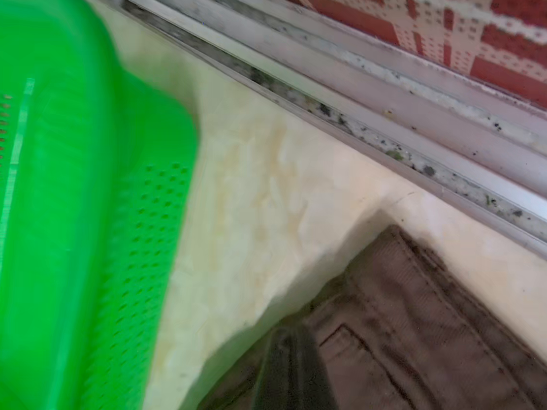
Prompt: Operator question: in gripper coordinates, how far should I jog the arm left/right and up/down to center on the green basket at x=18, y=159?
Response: 0.247 meters to the left; 0.039 meters down.

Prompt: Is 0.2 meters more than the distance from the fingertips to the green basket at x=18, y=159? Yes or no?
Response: No.

